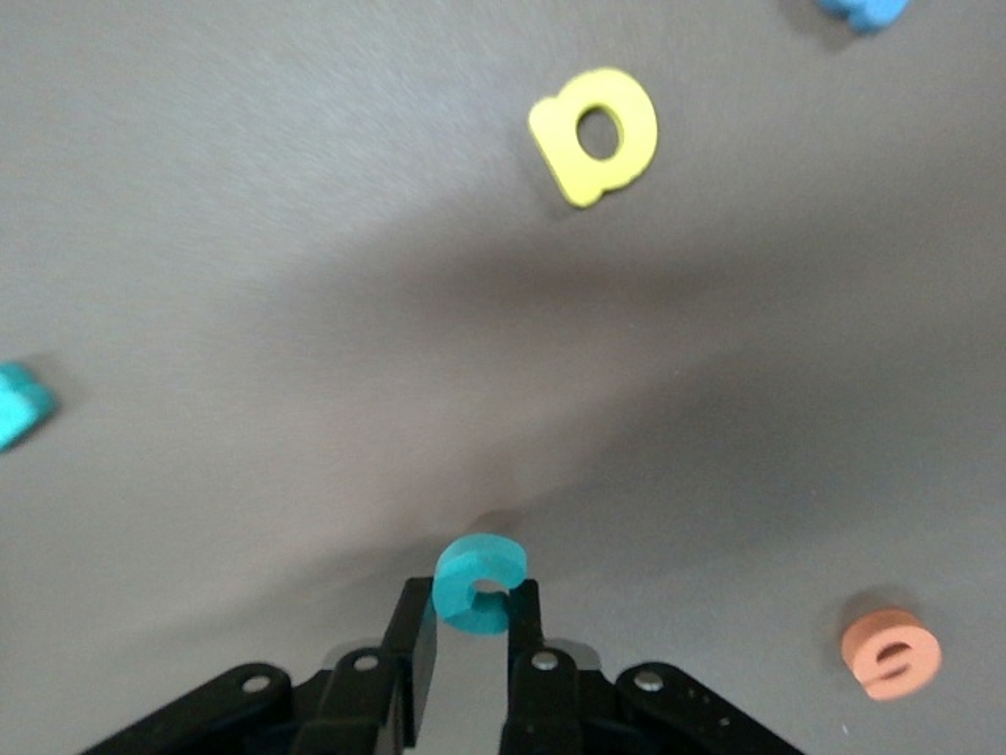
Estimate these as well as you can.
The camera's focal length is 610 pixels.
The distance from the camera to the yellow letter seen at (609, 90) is 0.130 metres.
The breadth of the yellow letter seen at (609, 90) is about 0.026 metres.
